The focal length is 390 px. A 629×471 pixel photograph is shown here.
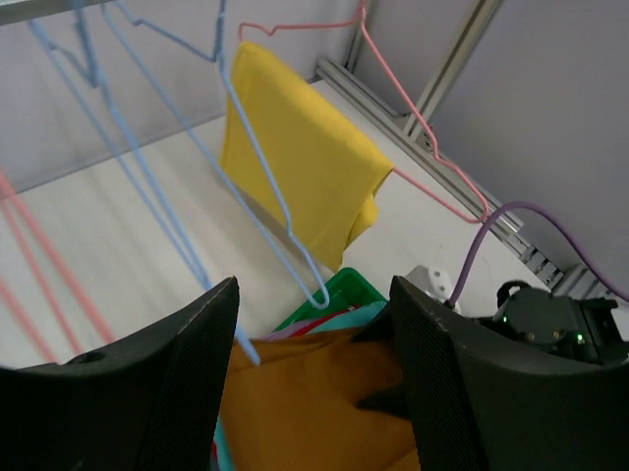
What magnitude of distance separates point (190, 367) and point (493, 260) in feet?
2.582

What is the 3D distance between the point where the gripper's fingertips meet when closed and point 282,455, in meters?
0.326

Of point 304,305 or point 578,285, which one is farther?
point 578,285

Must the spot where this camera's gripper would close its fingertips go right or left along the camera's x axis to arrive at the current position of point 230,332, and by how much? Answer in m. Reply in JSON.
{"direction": "left", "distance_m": 0.029}

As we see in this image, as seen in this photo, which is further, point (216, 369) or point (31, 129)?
point (31, 129)

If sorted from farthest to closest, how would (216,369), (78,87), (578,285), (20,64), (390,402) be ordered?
(578,285) → (78,87) → (20,64) → (390,402) → (216,369)

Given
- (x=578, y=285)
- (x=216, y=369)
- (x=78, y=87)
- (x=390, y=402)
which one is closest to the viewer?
(x=216, y=369)

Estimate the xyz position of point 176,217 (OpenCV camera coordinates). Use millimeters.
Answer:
(-250, -38, 678)

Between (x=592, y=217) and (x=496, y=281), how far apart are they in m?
0.221

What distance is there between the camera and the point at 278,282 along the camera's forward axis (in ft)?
2.160

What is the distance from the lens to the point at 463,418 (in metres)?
0.077

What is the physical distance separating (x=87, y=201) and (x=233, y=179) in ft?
0.839

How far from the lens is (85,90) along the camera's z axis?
60.2 cm

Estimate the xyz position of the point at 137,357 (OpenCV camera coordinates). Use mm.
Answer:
(-35, 23, 73)

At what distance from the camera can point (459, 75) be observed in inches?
28.03

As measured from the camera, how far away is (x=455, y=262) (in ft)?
2.481

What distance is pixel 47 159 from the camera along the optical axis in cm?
64.5

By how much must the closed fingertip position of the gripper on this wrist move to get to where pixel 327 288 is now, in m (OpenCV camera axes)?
(0.018, 0.063, 0.463)

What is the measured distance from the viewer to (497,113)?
2.521 ft

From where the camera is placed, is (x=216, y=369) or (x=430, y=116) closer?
(x=216, y=369)

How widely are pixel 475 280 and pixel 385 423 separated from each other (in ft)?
1.281

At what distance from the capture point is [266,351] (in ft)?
1.514

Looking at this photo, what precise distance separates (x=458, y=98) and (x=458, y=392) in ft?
2.788

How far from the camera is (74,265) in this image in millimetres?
602

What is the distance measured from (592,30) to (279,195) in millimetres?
551

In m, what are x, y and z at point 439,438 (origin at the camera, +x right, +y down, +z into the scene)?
(0.029, 0.048, 0.092)

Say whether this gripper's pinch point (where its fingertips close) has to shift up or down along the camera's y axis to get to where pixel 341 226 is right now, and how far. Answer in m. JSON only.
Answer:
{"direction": "up", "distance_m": 0.034}
